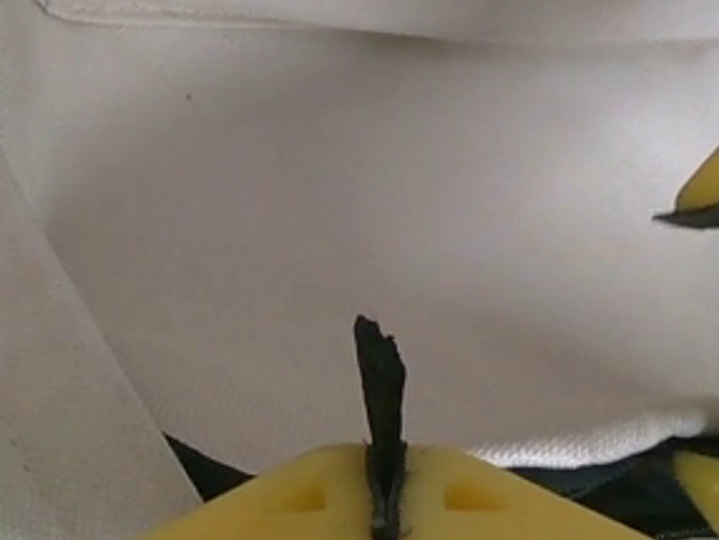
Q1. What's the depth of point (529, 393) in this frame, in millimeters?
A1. 233 millimeters

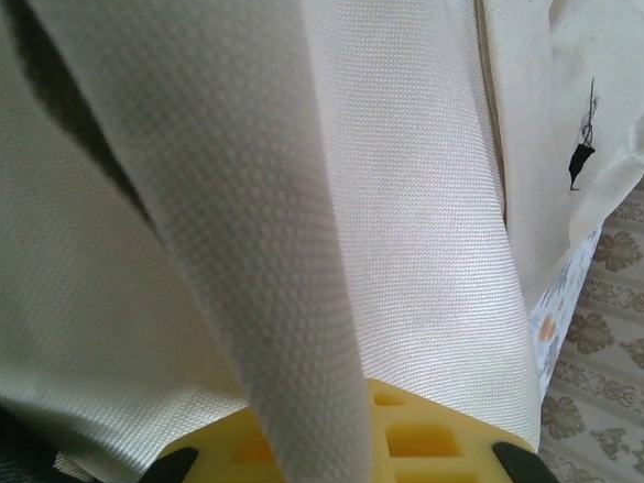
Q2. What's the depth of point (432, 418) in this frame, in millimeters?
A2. 71 millimeters

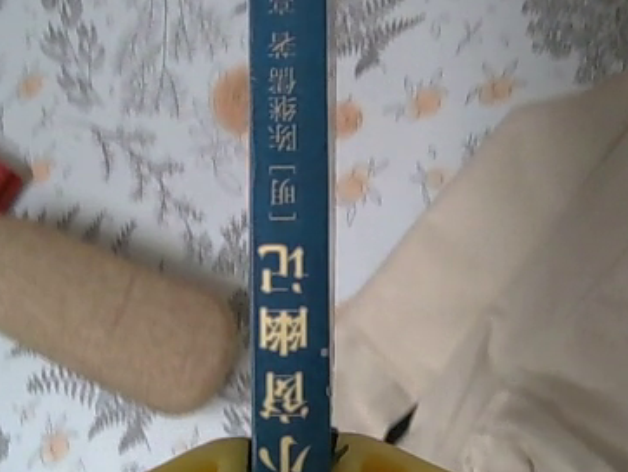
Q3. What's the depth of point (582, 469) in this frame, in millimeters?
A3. 237 millimeters

